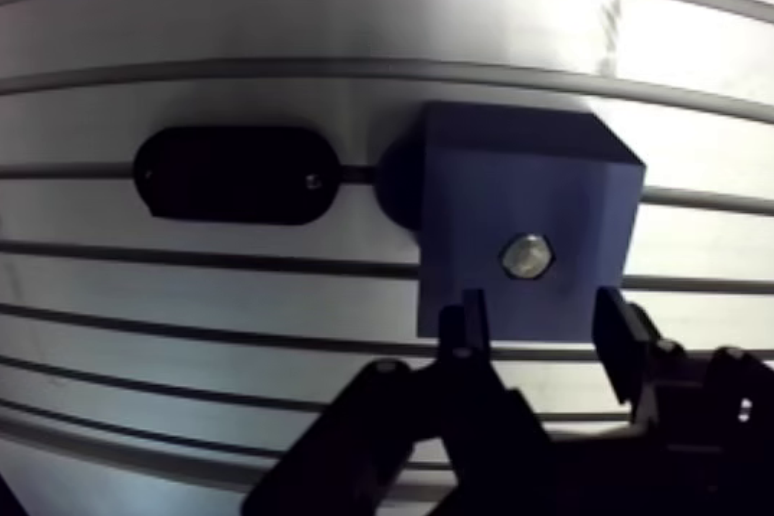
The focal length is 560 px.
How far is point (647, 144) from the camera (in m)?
0.243
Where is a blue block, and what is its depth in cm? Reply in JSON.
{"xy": [486, 165], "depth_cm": 17.6}
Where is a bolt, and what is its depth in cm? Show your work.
Location: (526, 254)
Endpoints: (509, 274), (545, 239)
Apparent size = √((545 - 509)² + (274 - 239)²) = 50 px
Actual size ≈ 1.8 cm
Depth = focal length · actual size / apparent size = 560 · 1.8 / 50 = 20.2 cm
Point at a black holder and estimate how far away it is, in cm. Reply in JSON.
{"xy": [238, 175], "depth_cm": 23.7}
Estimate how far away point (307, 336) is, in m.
0.296
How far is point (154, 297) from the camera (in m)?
0.284
